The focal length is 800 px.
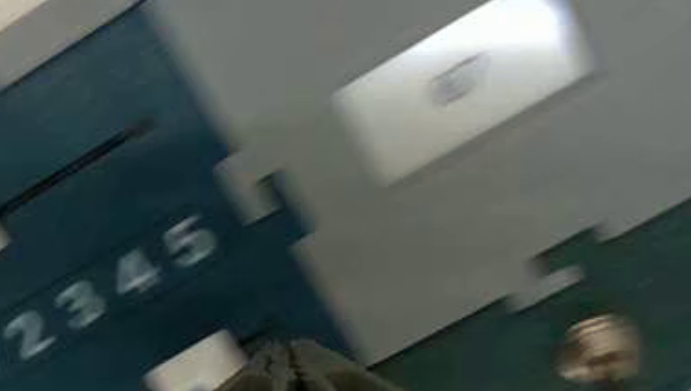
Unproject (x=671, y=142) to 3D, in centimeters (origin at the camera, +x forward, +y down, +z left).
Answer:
(18.8, -1.2, -7.1)

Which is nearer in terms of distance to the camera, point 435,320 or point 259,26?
point 259,26

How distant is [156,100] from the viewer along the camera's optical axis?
170mm

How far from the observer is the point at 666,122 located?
0.187 metres

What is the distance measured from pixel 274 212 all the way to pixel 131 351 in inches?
1.90

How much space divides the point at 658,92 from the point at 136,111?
4.49 inches

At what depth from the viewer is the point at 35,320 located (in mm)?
178

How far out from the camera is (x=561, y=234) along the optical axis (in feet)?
0.625

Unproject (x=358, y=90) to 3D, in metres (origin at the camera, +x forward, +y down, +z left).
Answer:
(0.176, -0.023, -0.002)

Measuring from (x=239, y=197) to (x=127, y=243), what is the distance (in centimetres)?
2.8

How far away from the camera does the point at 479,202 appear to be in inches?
7.33

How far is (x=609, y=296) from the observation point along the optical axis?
0.196 metres

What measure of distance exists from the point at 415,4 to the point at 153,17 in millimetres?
55

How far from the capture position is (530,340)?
0.196 meters

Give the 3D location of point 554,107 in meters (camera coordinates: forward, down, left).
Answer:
(0.183, -0.019, -0.045)

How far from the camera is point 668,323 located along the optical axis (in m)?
0.199

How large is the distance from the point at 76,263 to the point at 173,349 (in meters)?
0.031

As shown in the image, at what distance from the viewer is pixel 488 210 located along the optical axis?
187mm

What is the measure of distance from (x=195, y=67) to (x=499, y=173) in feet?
0.236

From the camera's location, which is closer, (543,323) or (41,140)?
(41,140)
